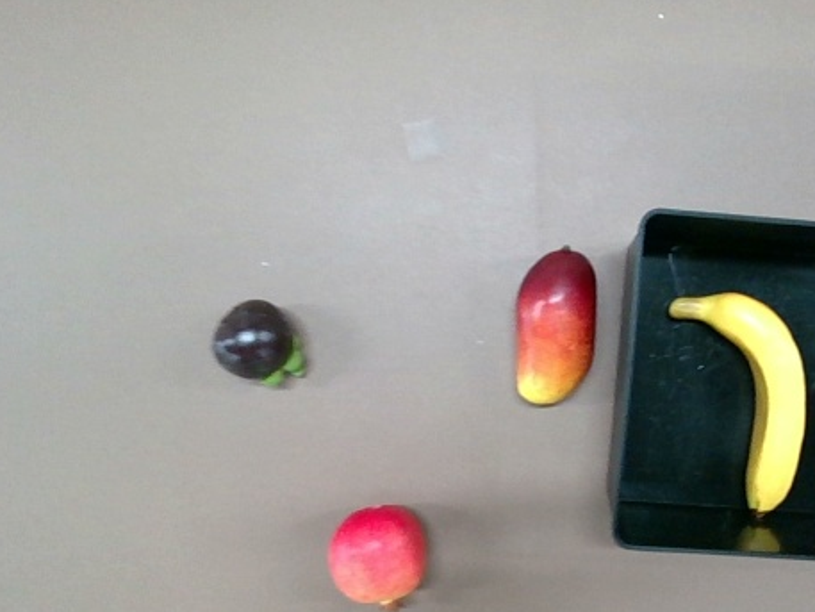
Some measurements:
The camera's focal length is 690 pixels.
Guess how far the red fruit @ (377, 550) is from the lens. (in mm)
Roughly 530 mm
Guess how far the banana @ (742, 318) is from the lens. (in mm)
Roughly 537 mm
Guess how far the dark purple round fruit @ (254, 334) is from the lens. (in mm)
Roughly 522 mm
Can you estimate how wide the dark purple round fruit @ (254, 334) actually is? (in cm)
Roughly 5.9 cm
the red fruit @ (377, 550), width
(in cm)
Roughly 7.5 cm
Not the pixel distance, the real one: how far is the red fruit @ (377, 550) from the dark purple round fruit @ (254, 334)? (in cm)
Roughly 18.9 cm
